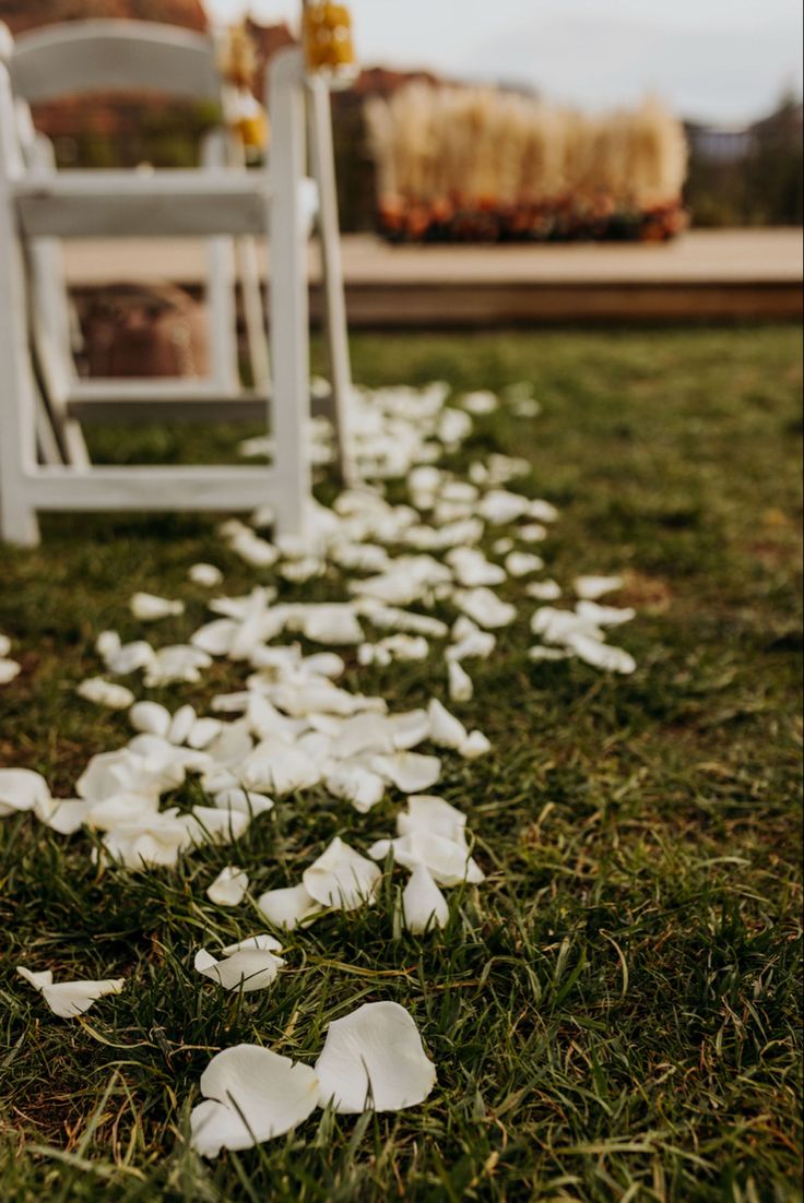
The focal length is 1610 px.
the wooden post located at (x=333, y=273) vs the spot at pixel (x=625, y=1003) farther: the wooden post located at (x=333, y=273)
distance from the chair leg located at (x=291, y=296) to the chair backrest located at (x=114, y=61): 0.61 metres
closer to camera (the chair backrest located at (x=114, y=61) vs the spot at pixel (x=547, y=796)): the spot at pixel (x=547, y=796)
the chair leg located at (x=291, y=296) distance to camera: 2.67 metres
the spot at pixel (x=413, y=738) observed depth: 2.12 metres
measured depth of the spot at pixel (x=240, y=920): 1.87 metres
